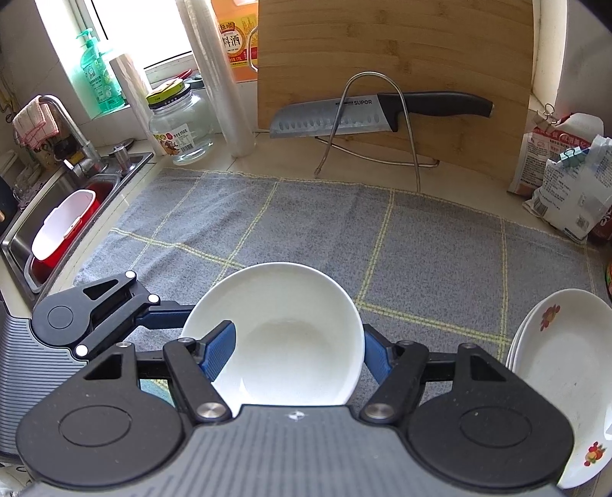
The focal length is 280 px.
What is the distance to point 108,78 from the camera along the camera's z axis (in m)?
0.53

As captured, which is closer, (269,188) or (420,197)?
(420,197)

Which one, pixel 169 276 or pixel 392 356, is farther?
pixel 169 276

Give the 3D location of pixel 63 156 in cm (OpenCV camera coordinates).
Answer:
(-83.5, -37.4, 71.6)

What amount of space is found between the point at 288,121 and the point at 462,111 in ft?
0.75

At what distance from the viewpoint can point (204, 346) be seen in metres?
0.10

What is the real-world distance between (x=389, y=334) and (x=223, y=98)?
39.1 cm

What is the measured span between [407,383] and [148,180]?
560 mm

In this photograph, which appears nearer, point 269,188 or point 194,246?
point 194,246

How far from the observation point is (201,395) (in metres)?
0.06

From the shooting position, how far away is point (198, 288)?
30.9 centimetres

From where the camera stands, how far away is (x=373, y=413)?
55 millimetres

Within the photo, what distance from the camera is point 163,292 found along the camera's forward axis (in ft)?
1.02

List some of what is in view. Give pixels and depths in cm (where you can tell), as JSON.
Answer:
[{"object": "sink", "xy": [57, 222], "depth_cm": 52.9}, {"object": "white bowl", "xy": [291, 329]}, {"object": "glass jar", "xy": [180, 126]}]

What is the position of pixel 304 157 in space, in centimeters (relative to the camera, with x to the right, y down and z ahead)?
(1.4, -15.9, 41.9)

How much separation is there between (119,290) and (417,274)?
0.26 metres

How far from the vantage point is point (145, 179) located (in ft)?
1.62

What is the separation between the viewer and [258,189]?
382 mm
